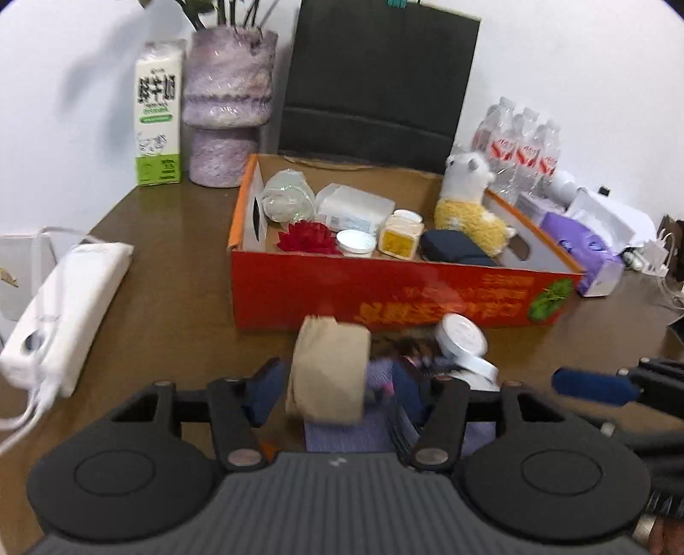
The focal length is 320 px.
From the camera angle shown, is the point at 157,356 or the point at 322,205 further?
the point at 322,205

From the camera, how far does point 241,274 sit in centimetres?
18.8

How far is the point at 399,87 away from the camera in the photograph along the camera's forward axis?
1.214ft

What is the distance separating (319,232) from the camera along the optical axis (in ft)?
0.959

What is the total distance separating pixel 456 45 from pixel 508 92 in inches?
8.29

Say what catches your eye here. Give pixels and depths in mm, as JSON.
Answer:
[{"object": "red box", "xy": [385, 295], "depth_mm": 217}, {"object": "tan paper packet", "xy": [329, 372], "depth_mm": 179}]

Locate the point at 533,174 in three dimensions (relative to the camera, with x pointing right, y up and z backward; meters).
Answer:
(0.387, 0.221, -0.524)

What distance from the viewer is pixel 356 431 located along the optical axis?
0.554 feet

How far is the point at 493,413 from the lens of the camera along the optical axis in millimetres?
86

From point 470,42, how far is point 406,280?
378 mm

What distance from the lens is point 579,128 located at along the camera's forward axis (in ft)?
1.643

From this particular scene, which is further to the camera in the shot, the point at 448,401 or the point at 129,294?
the point at 129,294

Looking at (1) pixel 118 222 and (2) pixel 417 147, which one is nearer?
(1) pixel 118 222

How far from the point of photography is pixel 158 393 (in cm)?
8.3

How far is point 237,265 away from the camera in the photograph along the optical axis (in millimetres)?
183

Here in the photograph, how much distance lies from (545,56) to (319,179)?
0.541m

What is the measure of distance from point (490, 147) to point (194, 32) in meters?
0.512

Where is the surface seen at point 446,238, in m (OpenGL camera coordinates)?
(0.120, 0.053, -0.344)
